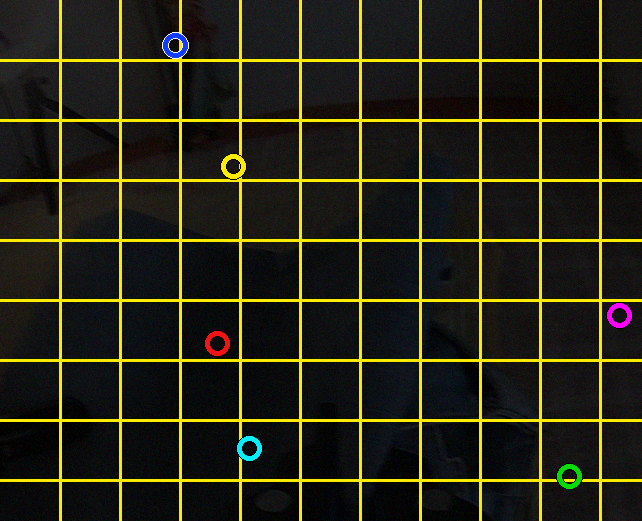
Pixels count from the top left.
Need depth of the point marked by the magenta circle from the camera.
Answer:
25.3 cm
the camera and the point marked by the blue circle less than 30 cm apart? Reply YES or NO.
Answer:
NO
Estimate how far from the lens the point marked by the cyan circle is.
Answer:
15.1 cm
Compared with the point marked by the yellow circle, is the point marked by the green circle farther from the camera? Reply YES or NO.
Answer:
NO
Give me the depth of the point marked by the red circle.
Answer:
18.9 cm
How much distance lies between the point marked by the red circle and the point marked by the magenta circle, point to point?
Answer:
26.8 cm
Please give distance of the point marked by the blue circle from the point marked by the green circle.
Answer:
55.6 cm
